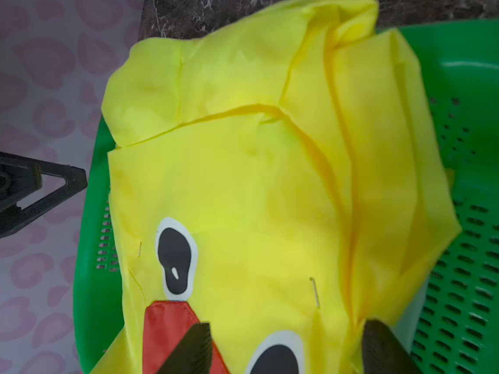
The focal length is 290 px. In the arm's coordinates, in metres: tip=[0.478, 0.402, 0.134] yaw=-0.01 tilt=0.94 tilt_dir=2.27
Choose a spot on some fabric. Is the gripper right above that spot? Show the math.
Fabric: pixel (276, 238)
Going straight down, the gripper lands at: (405, 293)
Error right in the image ≈ -0.020 m
Error up in the image ≈ 0.030 m
Image right, in the arm's axes = (cos(yaw), sin(yaw)) = (cos(-0.01), sin(-0.01)) = (1.000, -0.010)
Image up, in the arm's axes = (-sin(yaw), cos(yaw)) = (0.010, 1.000)
Move = error right × image right + error up × image up = -0.020 × (1.000, -0.010) + 0.030 × (0.010, 1.000) = (-0.020, 0.030) m
New position = tip + move = (0.478, 0.402) + (-0.020, 0.030) = (0.458, 0.432) m
Length of the move = √((-0.020)² + 0.030²) = 0.036 m
Lined up (within 0.02 m)? 0.036 ≥ 0.02, so no
